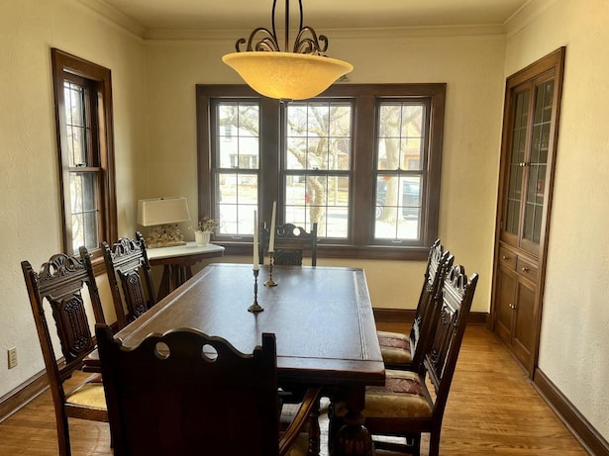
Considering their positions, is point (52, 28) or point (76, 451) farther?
point (52, 28)

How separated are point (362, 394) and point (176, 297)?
44.6 inches

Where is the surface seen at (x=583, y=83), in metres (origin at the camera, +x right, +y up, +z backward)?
(1.60, 0.83, -2.60)

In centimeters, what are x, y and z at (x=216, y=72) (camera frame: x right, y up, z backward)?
(-80, 142, -411)

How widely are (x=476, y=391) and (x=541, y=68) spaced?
7.35 ft

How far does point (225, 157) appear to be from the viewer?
431 cm

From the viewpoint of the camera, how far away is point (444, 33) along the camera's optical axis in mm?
3868

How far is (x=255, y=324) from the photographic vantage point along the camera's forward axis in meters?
1.96

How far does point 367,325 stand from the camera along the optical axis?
200 centimetres

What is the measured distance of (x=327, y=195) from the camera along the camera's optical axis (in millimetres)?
4281

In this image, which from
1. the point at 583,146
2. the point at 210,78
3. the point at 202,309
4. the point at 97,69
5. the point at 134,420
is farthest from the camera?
the point at 210,78

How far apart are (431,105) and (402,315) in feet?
6.33

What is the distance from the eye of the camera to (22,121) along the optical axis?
263 centimetres

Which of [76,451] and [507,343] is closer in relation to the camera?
[76,451]

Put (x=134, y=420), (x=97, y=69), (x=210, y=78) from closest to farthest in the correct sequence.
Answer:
(x=134, y=420)
(x=97, y=69)
(x=210, y=78)

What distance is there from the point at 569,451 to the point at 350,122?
2941 mm

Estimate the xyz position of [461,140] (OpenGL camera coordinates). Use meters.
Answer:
(1.39, 0.77, -4.01)

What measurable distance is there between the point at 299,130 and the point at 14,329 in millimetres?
2730

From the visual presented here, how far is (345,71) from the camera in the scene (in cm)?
210

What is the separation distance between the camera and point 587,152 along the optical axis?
2.54 meters

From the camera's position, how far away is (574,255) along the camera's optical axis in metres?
2.64

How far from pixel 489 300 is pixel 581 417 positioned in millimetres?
1712

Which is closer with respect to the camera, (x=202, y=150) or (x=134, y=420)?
(x=134, y=420)
